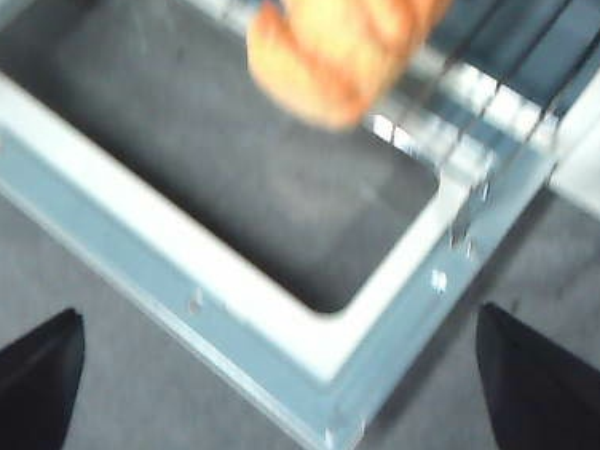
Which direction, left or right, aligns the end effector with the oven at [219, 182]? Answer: Left for the oven at [219, 182].
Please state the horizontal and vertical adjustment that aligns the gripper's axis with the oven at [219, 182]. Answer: Move 0.031 m to the left and 0.073 m down.
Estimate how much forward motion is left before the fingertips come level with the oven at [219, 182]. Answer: Approximately 0.234 m.
